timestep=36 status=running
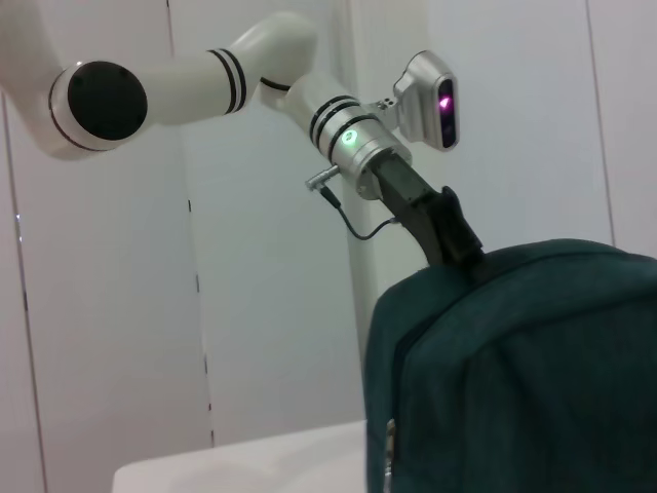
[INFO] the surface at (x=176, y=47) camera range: 1.48 m
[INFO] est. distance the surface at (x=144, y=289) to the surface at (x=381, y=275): 0.56 m
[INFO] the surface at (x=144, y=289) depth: 1.47 m
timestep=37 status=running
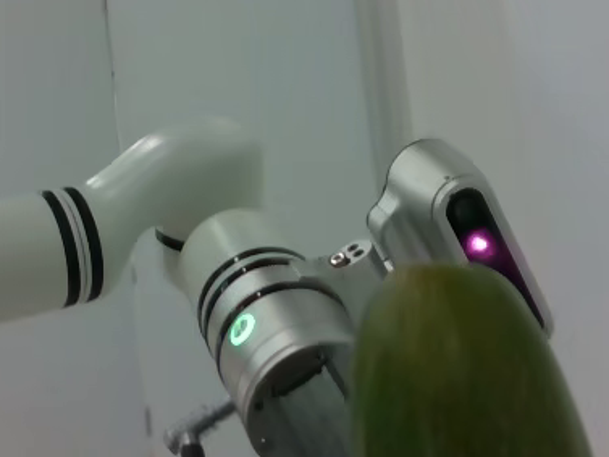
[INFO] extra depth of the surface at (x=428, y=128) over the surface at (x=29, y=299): 0.79 m
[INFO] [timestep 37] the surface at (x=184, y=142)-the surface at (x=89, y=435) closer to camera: The surface at (x=184, y=142)
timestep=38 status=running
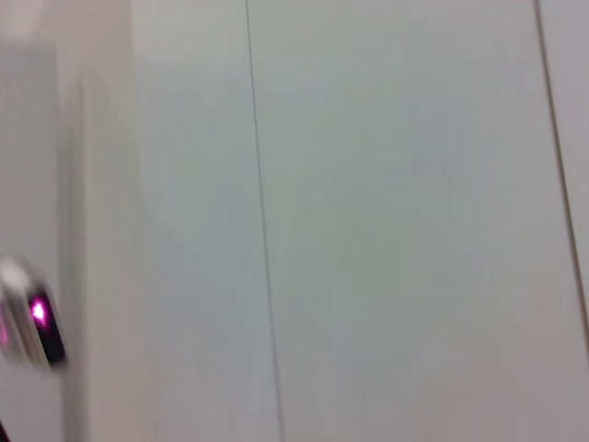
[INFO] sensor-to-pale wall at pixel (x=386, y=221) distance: 0.55 m
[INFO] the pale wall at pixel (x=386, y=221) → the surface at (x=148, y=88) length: 0.63 m
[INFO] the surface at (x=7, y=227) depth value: 1.30 m
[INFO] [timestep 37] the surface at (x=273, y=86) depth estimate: 1.41 m
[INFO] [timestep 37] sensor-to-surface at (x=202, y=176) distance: 0.48 m
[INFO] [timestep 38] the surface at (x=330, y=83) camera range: 0.62 m
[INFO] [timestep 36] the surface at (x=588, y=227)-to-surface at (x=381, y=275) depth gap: 0.64 m
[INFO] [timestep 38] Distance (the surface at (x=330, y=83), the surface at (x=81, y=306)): 0.94 m
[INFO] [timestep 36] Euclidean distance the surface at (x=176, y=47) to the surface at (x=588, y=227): 1.09 m
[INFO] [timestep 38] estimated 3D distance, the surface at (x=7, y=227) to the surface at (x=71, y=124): 0.30 m
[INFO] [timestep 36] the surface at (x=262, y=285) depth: 1.48 m
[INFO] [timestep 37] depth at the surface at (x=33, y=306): 0.45 m
